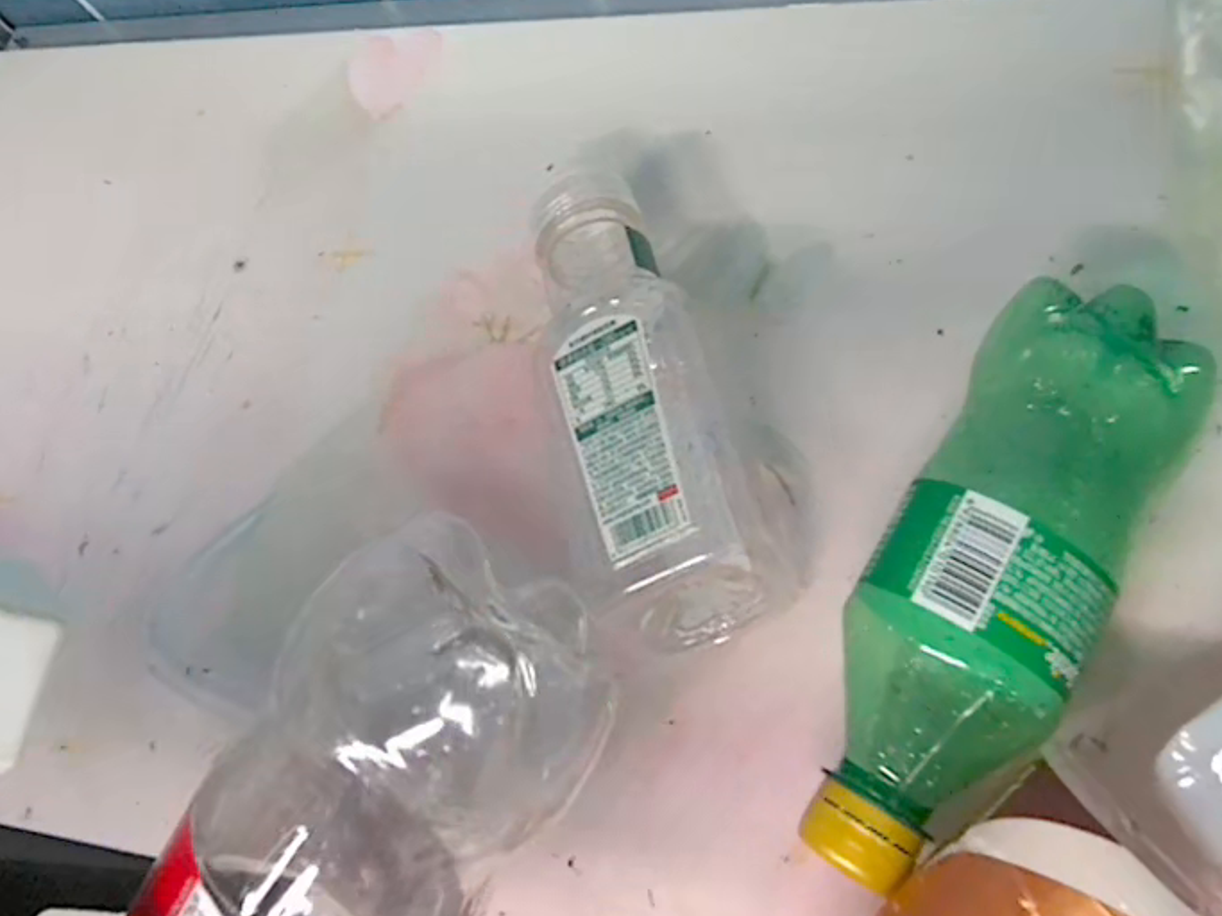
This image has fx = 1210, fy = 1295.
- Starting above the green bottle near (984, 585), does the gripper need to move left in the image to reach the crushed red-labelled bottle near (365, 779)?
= yes
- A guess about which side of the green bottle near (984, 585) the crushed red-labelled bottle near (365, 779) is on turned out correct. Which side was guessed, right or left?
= left
